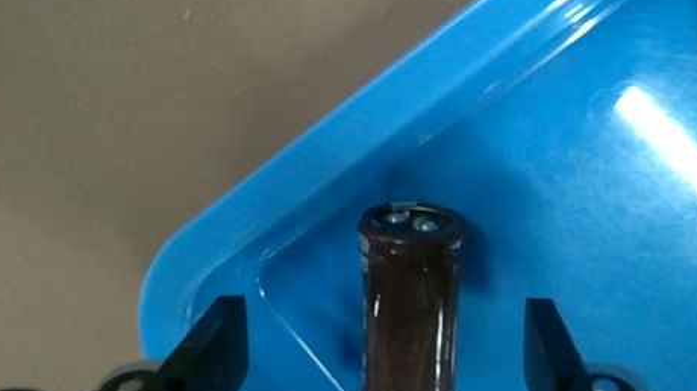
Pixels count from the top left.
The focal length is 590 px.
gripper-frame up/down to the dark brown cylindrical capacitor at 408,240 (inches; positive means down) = -1.3
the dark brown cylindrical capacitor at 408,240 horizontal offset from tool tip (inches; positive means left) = -0.3
